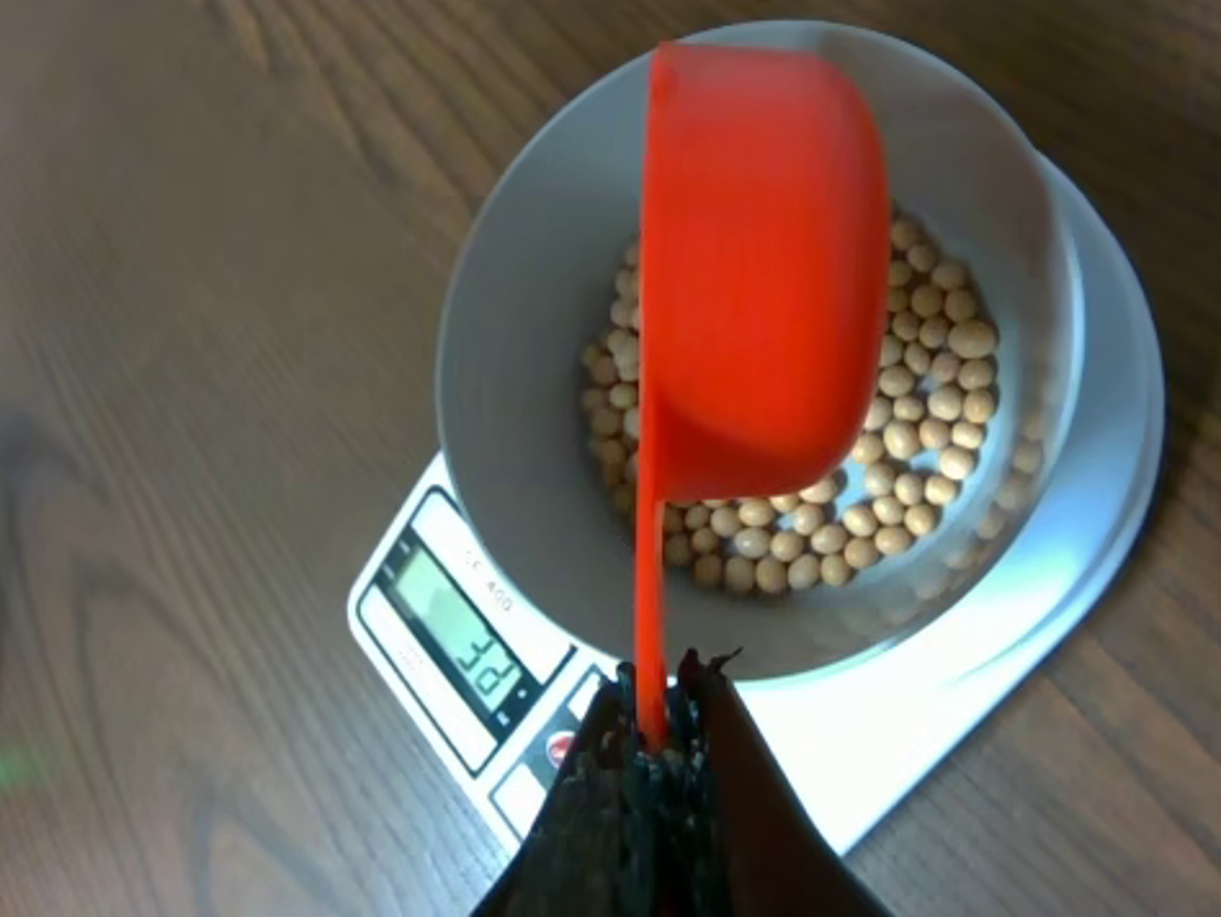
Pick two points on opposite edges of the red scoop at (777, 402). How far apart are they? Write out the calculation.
Real span ~ 2.8 cm
Opposite edges: (640, 395), (866, 408)
Apparent span = sqrt((866 - 640)**2 + (408 - 395)**2) = 226 px
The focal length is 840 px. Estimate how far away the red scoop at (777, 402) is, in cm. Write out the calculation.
Depth = focal length * real span / apparent span = 840 * 2.8 / 226 = 10.4 cm
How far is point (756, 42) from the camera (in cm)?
15.1
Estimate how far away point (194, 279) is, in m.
0.342
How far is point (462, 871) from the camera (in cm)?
25.4
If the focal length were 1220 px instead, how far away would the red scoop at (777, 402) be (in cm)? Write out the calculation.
Depth = focal length * real span / apparent span = 1220 * 2.8 / 226 = 15.1 cm
